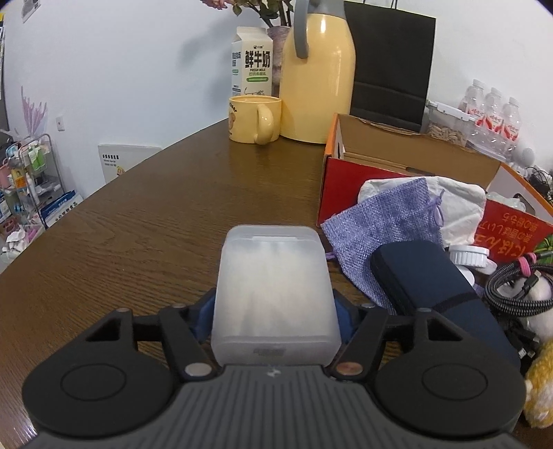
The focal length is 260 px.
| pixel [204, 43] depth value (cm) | 60.6 |
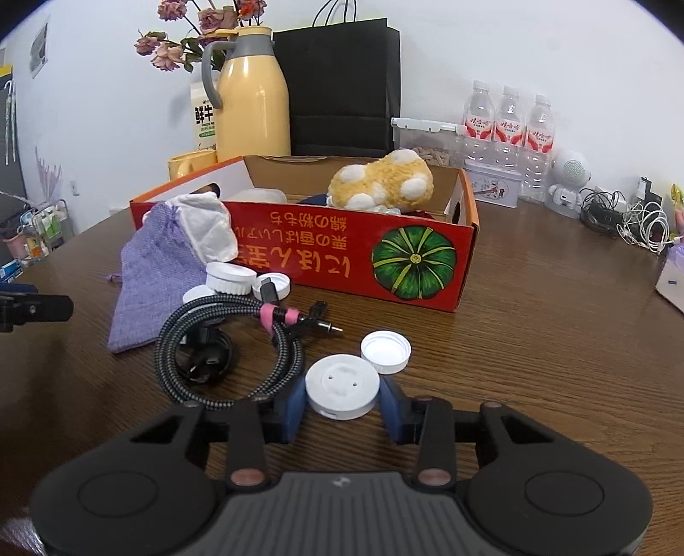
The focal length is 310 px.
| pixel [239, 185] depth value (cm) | 43.2 |
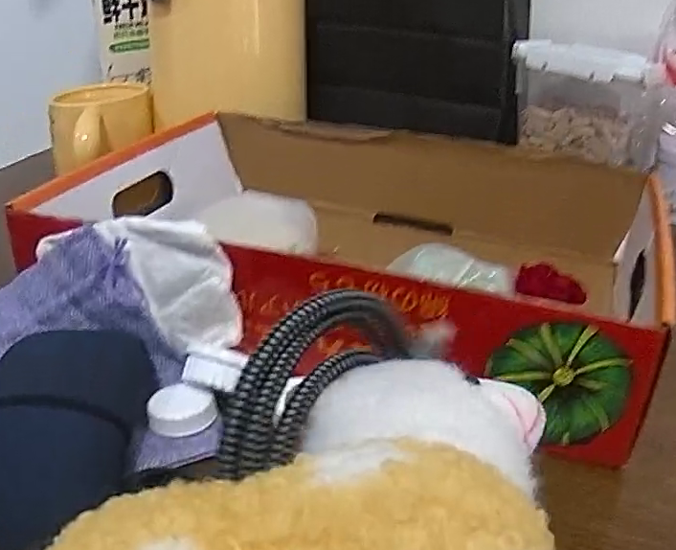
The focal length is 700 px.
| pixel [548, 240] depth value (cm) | 48.2 |
